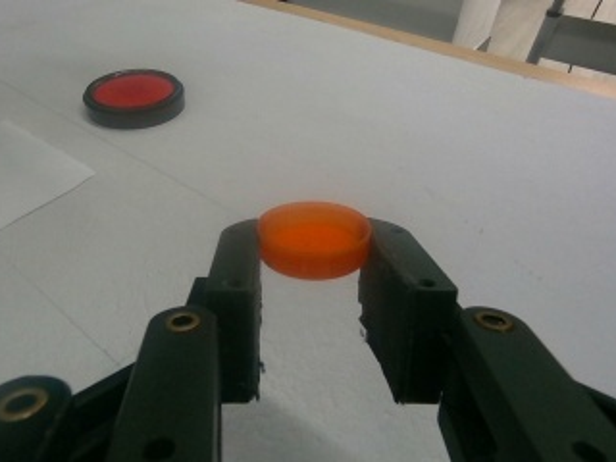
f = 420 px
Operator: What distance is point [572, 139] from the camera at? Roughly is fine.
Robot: 12 inches
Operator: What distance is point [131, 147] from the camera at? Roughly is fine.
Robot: 10 inches
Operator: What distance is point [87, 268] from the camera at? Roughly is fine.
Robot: 7 inches
